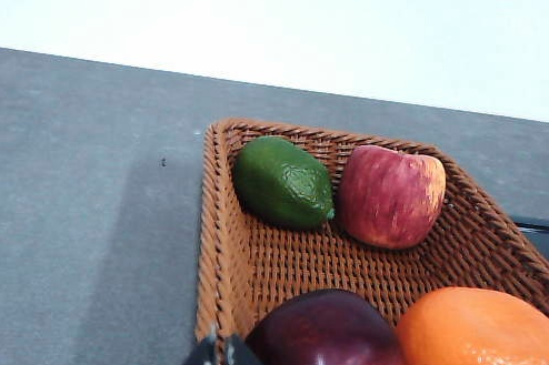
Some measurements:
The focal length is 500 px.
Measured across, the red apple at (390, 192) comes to 6.8 cm.
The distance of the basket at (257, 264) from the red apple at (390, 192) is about 9.9 cm.
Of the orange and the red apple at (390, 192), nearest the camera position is the orange.
